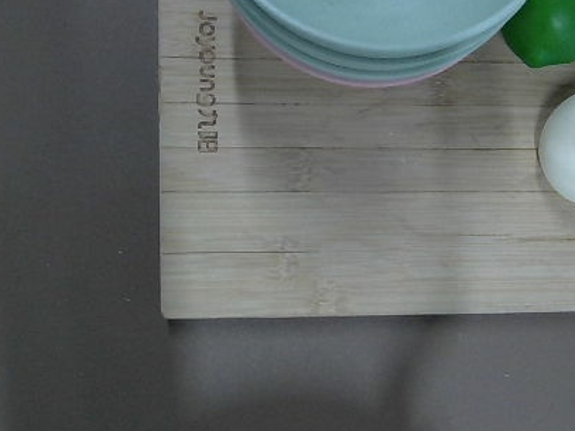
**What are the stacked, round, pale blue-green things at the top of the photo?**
Stacked bowls or plates

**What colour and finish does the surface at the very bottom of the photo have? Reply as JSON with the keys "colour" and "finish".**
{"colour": "dark grey", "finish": "mostly smooth, with a few small specks"}

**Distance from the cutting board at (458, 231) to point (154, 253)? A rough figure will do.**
Around 159 mm.

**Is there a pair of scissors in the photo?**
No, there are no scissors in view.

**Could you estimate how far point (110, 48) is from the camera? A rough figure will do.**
Around 345 mm.

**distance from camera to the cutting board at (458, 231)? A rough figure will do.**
It's about 333 mm away.

